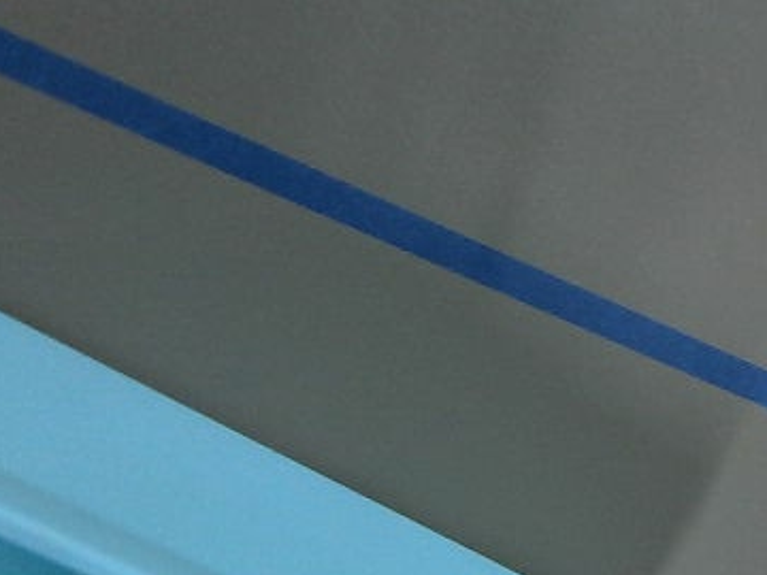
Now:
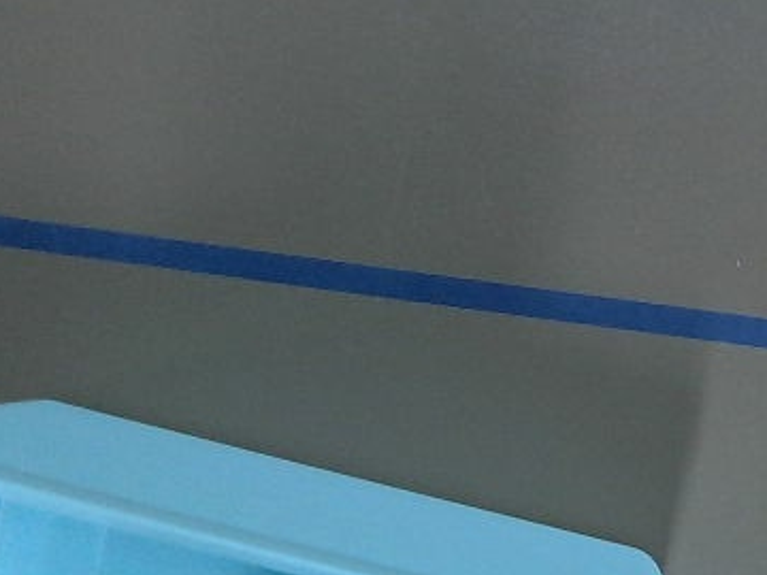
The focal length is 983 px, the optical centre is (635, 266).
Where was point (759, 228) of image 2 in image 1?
out of view
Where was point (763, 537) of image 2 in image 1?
out of view
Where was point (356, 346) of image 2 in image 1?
[329, 294]
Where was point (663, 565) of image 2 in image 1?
out of view
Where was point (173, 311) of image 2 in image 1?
[90, 181]
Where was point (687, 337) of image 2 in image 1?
[724, 390]
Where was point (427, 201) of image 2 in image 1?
[473, 141]
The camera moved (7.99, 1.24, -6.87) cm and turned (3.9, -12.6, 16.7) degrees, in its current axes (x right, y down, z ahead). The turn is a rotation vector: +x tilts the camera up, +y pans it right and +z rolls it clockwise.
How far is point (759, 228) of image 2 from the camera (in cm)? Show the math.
Same point in image 1: out of view, so can't triangulate
Depth ≈ 33.5 cm
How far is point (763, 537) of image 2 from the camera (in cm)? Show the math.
Same point in image 1: out of view, so can't triangulate
Depth ≈ 33.8 cm
